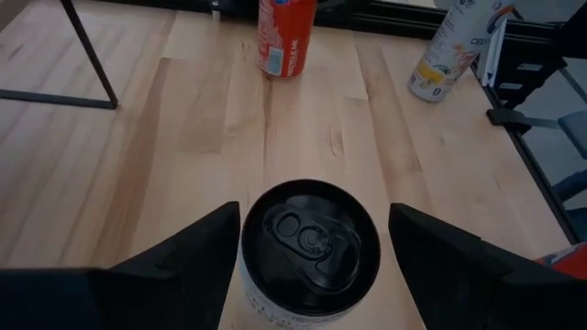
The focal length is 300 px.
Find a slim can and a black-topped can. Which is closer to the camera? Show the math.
Slim can: pixel (475, 16), depth ≈ 31.9 cm
Black-topped can: pixel (310, 251), depth ≈ 11.7 cm
Depths: 11.7 < 31.9
Closer: black-topped can
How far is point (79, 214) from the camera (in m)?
0.26
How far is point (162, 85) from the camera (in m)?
0.36
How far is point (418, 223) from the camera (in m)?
0.09
